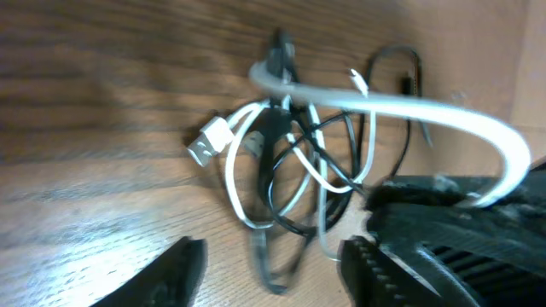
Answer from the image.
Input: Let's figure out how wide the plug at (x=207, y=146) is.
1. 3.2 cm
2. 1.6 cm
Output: 2
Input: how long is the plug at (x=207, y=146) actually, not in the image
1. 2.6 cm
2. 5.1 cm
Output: 1
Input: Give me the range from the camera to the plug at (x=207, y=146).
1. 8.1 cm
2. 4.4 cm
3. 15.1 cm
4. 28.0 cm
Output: 3
